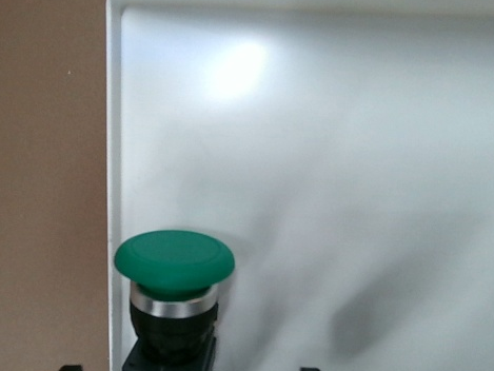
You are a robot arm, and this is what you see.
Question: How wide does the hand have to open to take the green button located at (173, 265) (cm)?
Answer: 4.0 centimetres

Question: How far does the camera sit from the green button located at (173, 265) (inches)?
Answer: 5.1 inches

